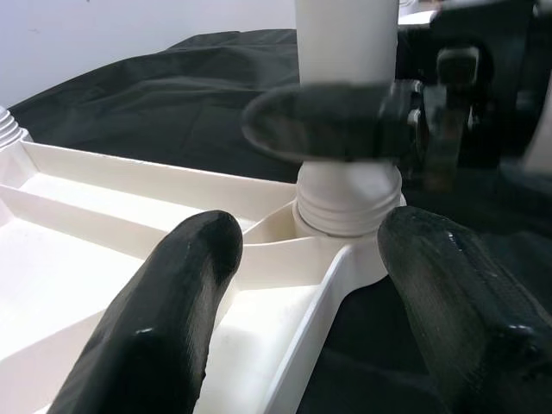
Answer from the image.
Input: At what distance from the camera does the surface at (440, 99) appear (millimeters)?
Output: The range from the camera to the surface at (440, 99) is 113 millimeters.
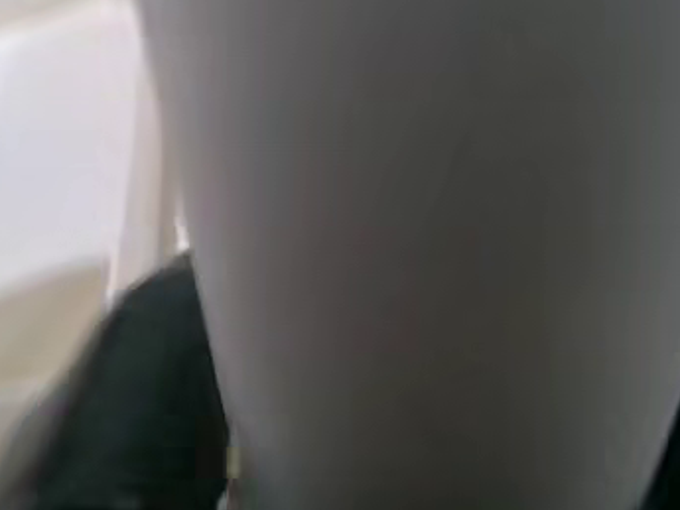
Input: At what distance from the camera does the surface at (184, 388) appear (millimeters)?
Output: The range from the camera to the surface at (184, 388) is 63 millimeters.
